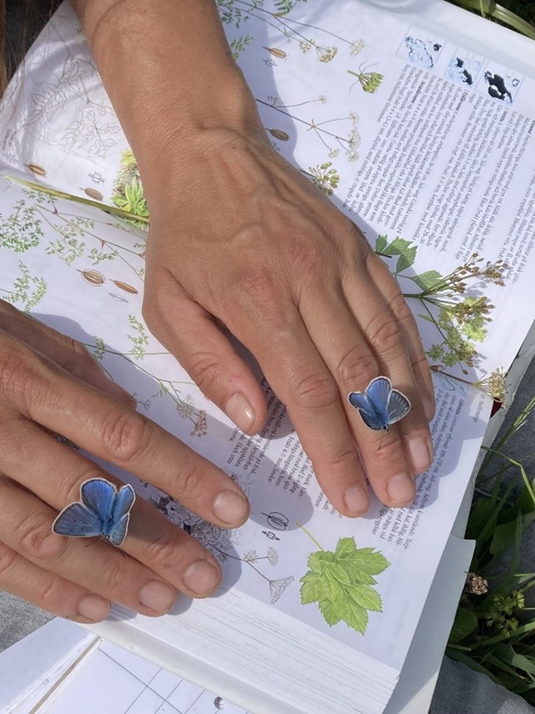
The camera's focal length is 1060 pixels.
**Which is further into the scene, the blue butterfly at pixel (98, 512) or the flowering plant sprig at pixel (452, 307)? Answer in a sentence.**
Of the blue butterfly at pixel (98, 512) and the flowering plant sprig at pixel (452, 307), the more distant from the viewpoint is the flowering plant sprig.

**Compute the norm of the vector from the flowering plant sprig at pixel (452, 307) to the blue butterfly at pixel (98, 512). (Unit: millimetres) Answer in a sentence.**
The vector from the flowering plant sprig at pixel (452, 307) to the blue butterfly at pixel (98, 512) has a length of 201mm.

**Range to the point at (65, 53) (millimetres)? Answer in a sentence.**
The camera is separated from the point at (65, 53) by 534mm.

